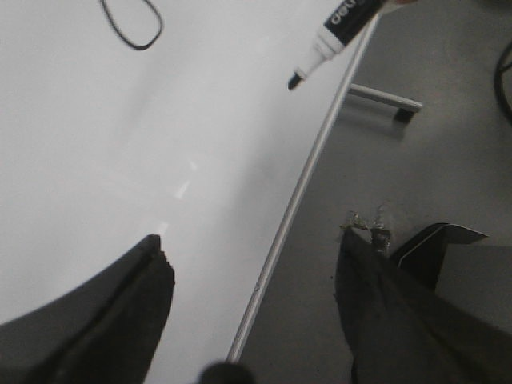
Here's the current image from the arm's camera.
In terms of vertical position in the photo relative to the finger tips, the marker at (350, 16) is further up.
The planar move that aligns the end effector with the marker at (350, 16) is 2 inches to the right and 3 inches up.
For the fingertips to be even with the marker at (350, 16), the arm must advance 4 inches.
